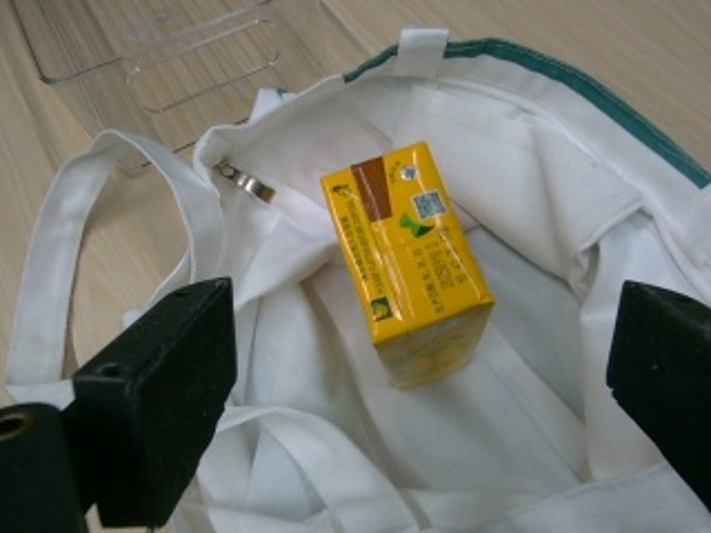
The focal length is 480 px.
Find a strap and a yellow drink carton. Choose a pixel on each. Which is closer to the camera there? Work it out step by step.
Strap: at (41, 323), depth ≈ 25.3 cm
Yellow drink carton: at (425, 298), depth ≈ 14.9 cm
Depths: 14.9 < 25.3
Answer: yellow drink carton
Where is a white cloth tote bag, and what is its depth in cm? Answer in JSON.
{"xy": [505, 449], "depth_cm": 22.9}
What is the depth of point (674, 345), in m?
0.08
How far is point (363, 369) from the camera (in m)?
0.25
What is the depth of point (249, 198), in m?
0.27
